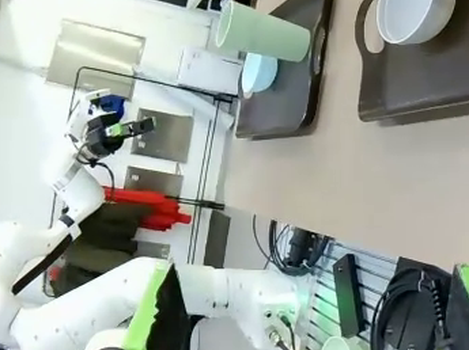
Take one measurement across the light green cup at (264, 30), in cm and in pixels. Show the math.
Physical size ≈ 6.9 cm
Opposite edges: (260, 53), (267, 14)
Size in the image = √((267 - 260)² + (53 - 14)²) = 40 px
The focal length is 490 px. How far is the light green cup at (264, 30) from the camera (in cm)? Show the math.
Distance from the camera = focal length · physical size / size in the image = 490 · 6.9 / 40 = 84.5 cm
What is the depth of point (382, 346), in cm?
74.7
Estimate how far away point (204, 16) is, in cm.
430.4
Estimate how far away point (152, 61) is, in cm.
411.6
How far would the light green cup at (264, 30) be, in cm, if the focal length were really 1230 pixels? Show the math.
Distance from the camera = focal length · physical size / size in the image = 1230 · 6.9 / 40 = 212.2 cm
